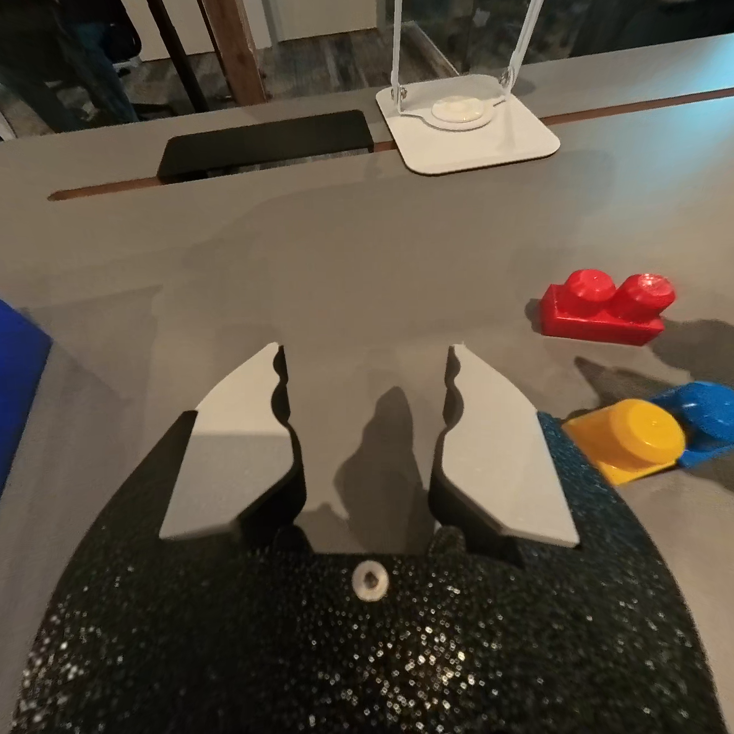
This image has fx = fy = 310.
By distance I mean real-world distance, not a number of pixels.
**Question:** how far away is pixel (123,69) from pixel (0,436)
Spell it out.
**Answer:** Three hundred ninety-nine centimetres

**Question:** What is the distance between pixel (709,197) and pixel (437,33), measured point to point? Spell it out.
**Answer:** Three hundred forty-nine centimetres

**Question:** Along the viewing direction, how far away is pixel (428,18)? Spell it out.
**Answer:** Two hundred seventy-seven centimetres

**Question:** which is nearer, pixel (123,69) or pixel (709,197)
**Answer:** Pixel (709,197)

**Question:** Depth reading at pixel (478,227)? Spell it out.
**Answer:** Twenty-eight centimetres

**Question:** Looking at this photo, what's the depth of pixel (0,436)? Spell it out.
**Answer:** Nineteen centimetres

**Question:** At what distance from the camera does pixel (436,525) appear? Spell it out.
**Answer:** Sixteen centimetres

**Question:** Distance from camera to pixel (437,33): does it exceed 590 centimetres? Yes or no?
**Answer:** No

